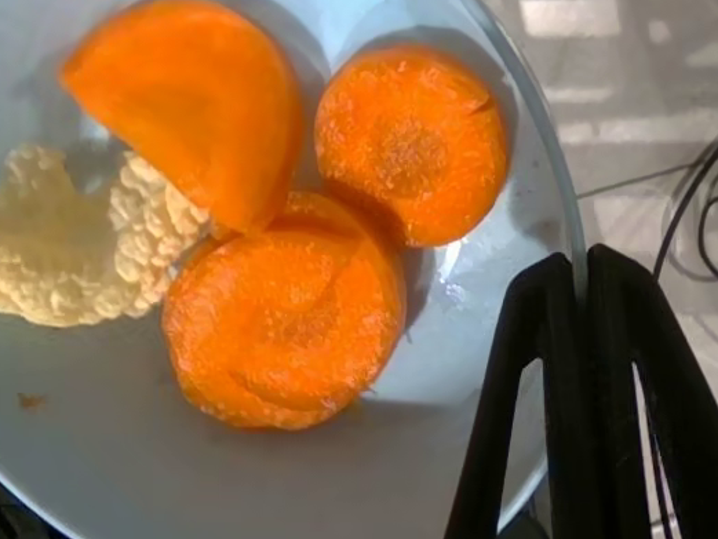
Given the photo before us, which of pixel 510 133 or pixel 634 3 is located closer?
pixel 510 133

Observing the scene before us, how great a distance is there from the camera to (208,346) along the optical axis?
0.17 meters

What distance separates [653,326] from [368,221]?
2.42 inches

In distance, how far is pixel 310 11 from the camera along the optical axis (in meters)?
0.15

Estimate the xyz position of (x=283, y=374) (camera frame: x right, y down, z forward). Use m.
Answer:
(-0.013, 0.019, 0.164)

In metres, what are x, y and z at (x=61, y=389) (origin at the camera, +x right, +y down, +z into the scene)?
(-0.053, 0.022, 0.173)

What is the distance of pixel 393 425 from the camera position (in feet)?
0.58

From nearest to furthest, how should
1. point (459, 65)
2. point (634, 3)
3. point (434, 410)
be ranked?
point (459, 65) < point (434, 410) < point (634, 3)

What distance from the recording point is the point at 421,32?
0.15 m

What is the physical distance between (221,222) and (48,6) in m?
0.04

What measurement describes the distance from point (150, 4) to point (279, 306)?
0.05 metres

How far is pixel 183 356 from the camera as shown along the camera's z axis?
168 mm

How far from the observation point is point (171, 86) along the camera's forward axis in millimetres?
155

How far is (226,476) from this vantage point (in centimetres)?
17.3

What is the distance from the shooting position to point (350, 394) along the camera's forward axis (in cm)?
16.6

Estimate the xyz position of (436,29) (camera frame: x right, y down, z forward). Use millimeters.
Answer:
(13, -39, 146)

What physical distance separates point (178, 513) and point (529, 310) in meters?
0.08

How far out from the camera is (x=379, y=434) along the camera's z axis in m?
0.18

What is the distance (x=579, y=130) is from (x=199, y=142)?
0.54m

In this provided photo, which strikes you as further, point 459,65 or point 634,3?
point 634,3

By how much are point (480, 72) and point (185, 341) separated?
0.07 m

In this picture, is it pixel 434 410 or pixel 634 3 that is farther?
pixel 634 3

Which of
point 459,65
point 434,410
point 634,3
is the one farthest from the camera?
point 634,3
